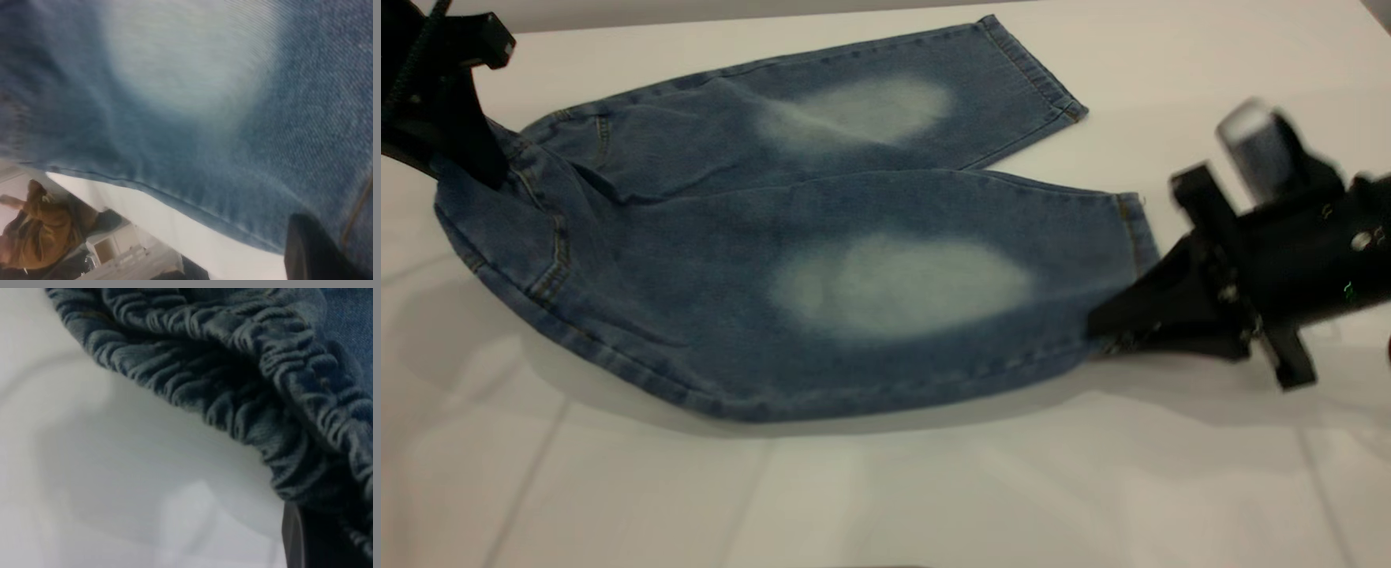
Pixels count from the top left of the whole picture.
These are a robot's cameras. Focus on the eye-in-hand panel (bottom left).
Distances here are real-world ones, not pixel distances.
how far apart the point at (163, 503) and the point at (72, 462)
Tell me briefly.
About 2 inches.

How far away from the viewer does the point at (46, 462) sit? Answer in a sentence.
It's about 7 inches away.

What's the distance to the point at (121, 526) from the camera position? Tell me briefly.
Estimated at 7 inches.

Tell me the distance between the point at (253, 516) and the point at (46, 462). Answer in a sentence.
That's roughly 4 inches.

